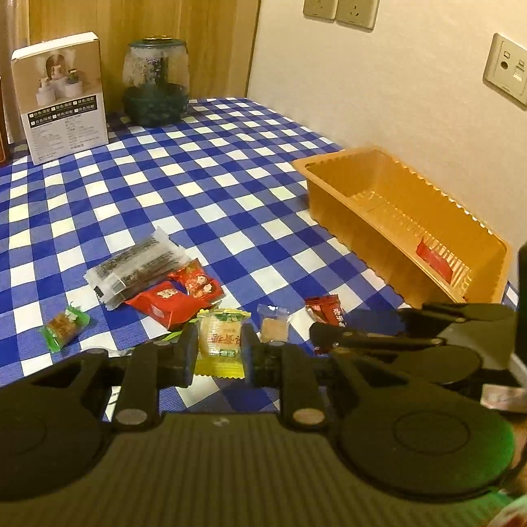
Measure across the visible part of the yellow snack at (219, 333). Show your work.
Actual size ≈ 3.5 cm
Edges: (216, 377), (222, 308)
Size in the image = √((222 - 216)² + (377 - 308)²) = 69 px
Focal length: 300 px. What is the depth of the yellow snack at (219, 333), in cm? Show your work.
Depth = focal length · actual size / size in the image = 300 · 3.5 / 69 = 15.2 cm
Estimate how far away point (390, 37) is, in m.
0.347
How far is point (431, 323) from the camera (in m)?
0.171
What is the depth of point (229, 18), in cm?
52.4
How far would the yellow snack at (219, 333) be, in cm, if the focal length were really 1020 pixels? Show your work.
Depth = focal length · actual size / size in the image = 1020 · 3.5 / 69 = 51.7 cm
